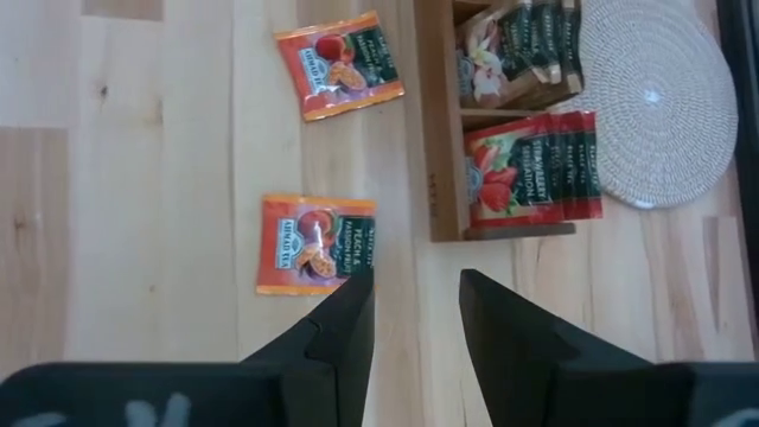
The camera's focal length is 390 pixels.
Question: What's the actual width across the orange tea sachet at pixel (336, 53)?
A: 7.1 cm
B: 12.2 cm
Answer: A: 7.1 cm

